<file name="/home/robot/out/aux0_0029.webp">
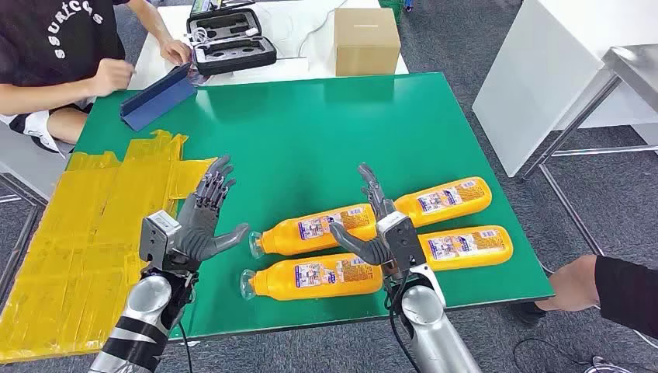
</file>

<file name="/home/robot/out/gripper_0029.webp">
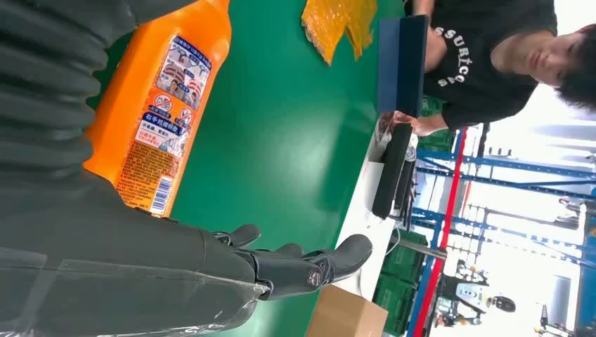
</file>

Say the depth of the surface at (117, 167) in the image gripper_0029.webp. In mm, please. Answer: 244 mm
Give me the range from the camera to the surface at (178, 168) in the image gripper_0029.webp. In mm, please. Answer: 284 mm
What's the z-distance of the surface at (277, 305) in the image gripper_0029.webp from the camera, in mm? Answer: 598 mm
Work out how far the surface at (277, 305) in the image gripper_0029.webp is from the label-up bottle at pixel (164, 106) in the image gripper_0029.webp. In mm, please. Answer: 470 mm
